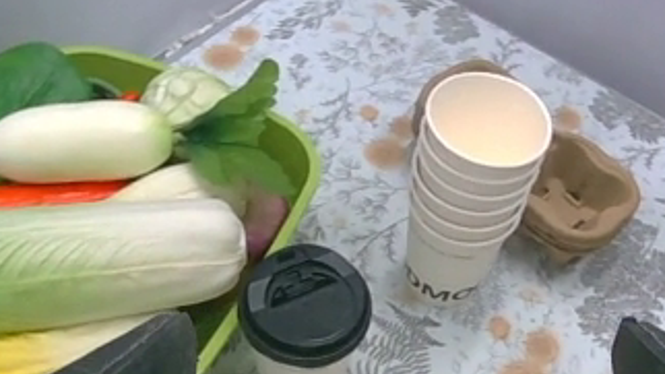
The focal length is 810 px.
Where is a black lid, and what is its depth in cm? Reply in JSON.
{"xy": [306, 302], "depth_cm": 54.1}
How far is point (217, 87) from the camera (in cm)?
63.7
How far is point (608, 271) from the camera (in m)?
0.740
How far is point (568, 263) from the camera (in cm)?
73.7
